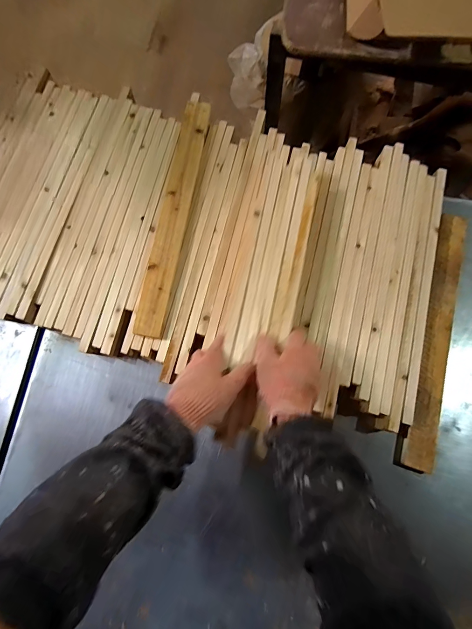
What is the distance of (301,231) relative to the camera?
56.8 centimetres

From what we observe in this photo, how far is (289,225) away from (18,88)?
67.3 cm

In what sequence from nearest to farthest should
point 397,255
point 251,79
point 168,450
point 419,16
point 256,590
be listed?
point 168,450 → point 256,590 → point 397,255 → point 419,16 → point 251,79

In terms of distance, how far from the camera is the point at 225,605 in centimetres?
52.3

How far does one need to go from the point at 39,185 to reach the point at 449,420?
903mm

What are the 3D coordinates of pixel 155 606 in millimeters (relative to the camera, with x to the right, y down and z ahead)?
(-131, 473, 527)

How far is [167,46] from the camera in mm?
1672

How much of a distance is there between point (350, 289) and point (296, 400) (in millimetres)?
260

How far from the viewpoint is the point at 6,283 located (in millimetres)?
597

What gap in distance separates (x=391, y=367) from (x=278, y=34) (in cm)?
81.9

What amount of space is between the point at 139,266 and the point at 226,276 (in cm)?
16.5

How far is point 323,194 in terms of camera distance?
64.0cm

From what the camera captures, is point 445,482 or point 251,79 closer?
point 445,482

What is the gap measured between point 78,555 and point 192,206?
0.55 meters

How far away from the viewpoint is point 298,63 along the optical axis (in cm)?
96.4

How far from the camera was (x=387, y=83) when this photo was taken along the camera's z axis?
1.35 m

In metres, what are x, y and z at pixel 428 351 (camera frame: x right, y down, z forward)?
(0.352, 0.068, 0.596)

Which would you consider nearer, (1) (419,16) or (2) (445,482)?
(2) (445,482)

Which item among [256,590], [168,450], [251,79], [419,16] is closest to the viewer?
[168,450]

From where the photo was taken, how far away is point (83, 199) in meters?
0.64

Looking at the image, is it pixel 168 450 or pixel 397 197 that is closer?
pixel 168 450

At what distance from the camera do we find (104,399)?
0.60 m

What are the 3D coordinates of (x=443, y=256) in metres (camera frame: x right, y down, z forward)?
(0.409, -0.115, 0.641)
